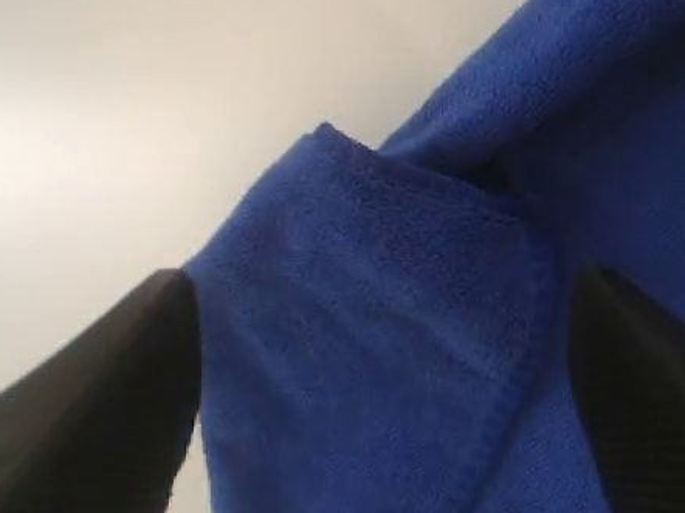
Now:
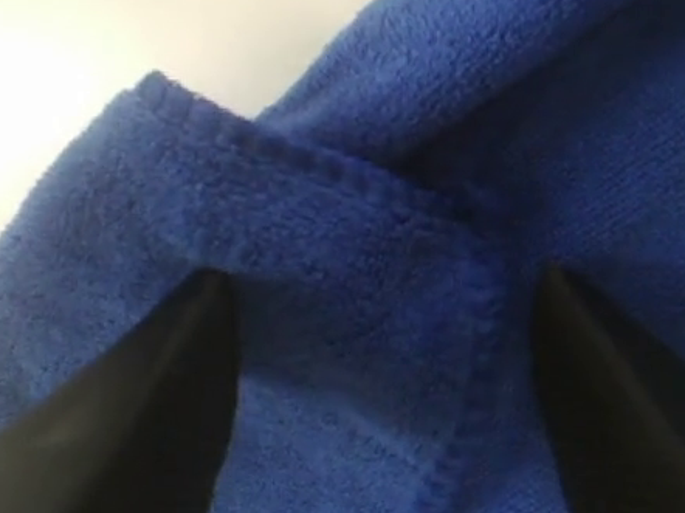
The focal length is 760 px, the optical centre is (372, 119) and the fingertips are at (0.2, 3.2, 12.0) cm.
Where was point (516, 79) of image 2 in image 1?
[562, 108]
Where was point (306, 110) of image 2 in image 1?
[423, 132]
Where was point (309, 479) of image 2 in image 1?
[419, 392]
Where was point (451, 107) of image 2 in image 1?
[523, 125]
